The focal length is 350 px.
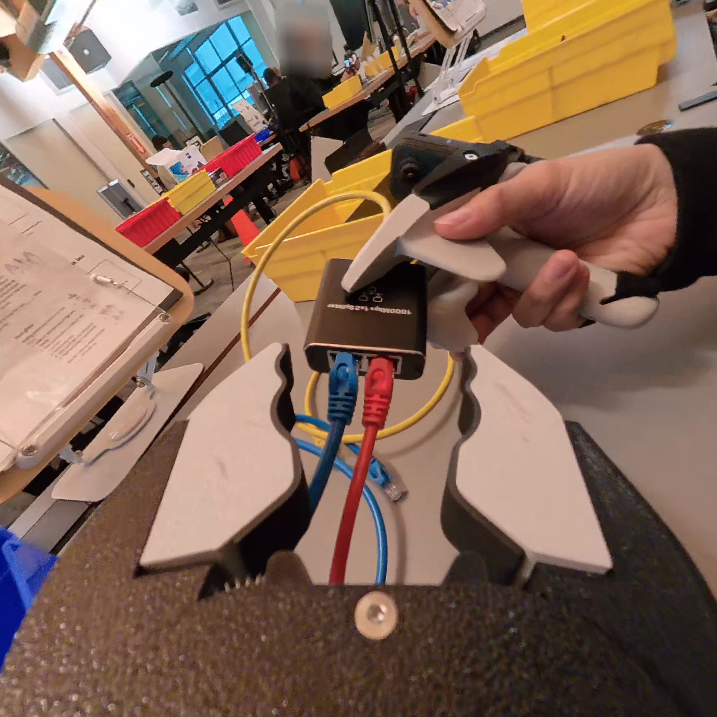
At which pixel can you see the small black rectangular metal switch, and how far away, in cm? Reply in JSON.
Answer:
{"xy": [368, 315], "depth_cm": 16.0}

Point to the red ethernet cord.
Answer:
[377, 391]

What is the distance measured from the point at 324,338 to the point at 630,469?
7.19 inches

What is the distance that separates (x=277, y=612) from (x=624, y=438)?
8.82 inches

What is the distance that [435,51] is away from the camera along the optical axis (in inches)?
152.47

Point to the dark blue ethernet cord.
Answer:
(339,391)

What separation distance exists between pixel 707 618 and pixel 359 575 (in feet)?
0.666

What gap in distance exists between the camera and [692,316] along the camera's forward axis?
0.226 metres

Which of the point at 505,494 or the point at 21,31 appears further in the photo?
the point at 21,31

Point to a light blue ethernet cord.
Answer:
(378, 514)

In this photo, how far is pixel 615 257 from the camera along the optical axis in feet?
0.585

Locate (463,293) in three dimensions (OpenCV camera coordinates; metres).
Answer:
(0.063, -0.038, 0.207)

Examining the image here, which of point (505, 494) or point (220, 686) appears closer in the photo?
point (220, 686)

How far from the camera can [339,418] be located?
5.52 inches

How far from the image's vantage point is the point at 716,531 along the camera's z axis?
5.82 inches

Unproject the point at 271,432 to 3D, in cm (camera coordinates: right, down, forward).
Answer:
(-2.1, 1.8, 8.5)

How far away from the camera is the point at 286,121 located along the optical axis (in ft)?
11.725

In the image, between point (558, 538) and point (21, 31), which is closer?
point (558, 538)

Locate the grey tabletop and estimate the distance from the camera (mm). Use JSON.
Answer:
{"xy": [639, 410], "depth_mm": 201}

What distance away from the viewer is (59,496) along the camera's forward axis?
483mm

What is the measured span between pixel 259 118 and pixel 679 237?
6076 millimetres

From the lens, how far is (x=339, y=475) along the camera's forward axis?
0.924 ft
